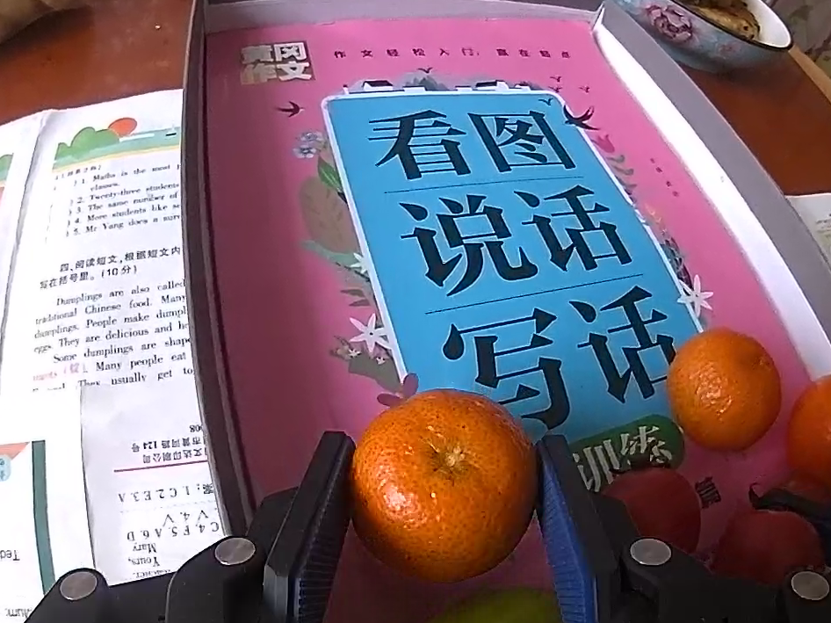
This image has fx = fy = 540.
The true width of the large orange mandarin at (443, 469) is 3.7 centimeters.
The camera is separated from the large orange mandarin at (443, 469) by 9.8 centimeters.
